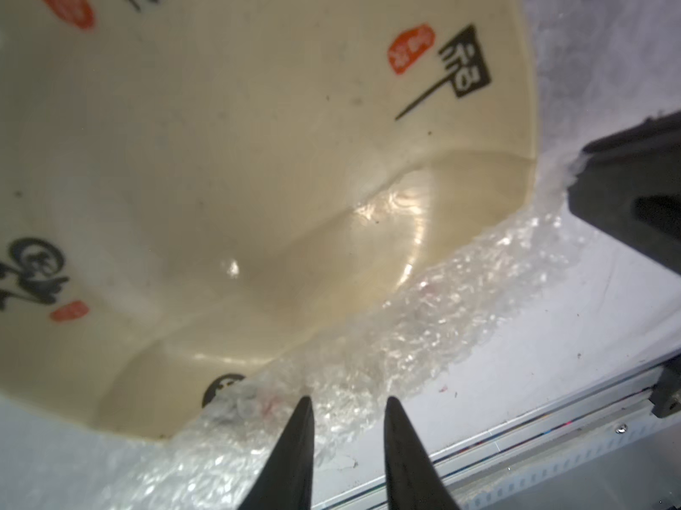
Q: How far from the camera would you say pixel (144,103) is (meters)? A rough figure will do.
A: 0.07m
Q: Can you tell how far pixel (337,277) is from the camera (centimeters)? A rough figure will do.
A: 11cm
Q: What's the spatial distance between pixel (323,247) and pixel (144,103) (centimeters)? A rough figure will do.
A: 6cm
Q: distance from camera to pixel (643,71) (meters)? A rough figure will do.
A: 0.09m
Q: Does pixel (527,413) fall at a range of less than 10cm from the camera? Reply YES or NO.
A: NO
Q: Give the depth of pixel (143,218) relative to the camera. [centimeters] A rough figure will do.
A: 9cm
